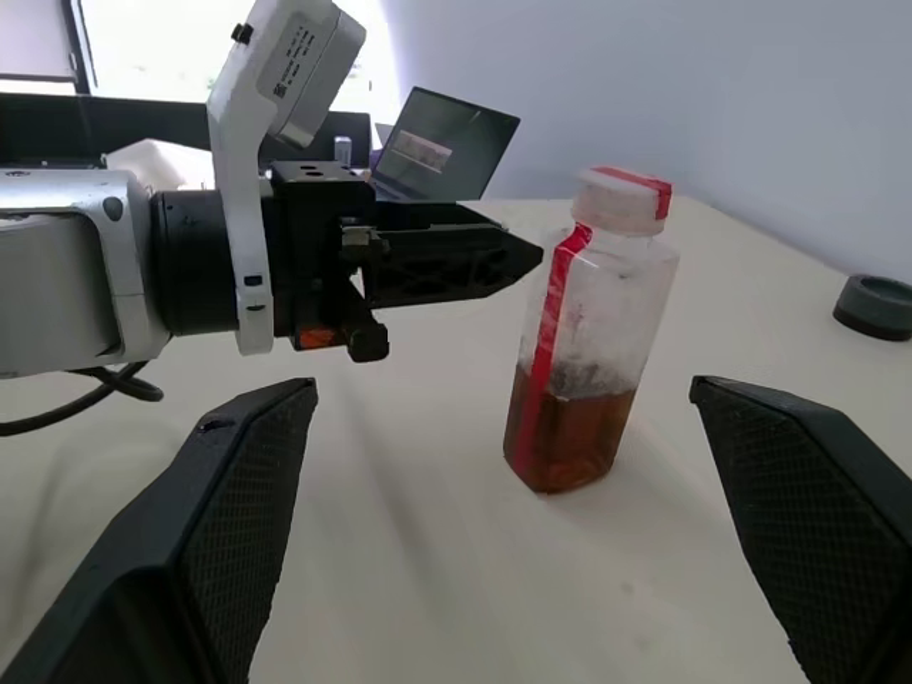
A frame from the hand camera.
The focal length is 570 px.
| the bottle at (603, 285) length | 15.6 cm. |
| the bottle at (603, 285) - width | 6.0 cm. |
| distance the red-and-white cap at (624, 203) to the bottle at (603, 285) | 3.3 cm. |
